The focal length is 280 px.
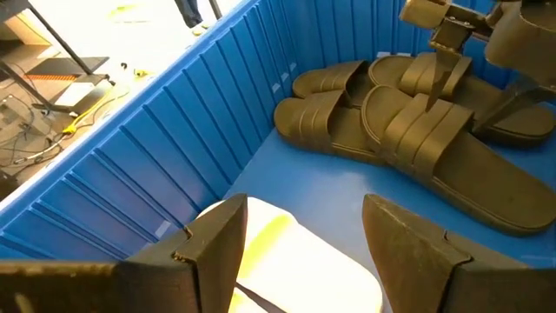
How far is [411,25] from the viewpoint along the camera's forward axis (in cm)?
40.0

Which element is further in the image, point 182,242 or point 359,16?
point 359,16

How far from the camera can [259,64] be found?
1.398ft

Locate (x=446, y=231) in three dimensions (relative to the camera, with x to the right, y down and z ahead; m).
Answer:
(0.044, 0.019, 0.074)

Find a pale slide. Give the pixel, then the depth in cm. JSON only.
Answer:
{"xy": [278, 252], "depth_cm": 32.1}

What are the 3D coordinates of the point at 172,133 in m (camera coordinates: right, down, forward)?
(-0.125, -0.030, 0.326)

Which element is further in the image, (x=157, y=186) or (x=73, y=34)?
(x=73, y=34)

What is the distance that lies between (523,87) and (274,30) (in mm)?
325

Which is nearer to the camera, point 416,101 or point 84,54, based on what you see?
point 416,101

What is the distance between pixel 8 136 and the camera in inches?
89.56

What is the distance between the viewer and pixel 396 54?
0.439 metres

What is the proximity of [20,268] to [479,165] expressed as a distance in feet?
1.280

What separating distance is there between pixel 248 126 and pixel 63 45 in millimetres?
3281

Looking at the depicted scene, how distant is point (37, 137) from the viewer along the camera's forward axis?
248.6 cm

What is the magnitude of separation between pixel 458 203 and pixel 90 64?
3.816m

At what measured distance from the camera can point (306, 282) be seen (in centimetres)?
29.6

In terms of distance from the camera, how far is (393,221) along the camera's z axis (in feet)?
0.270

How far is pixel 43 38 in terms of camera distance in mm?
3982
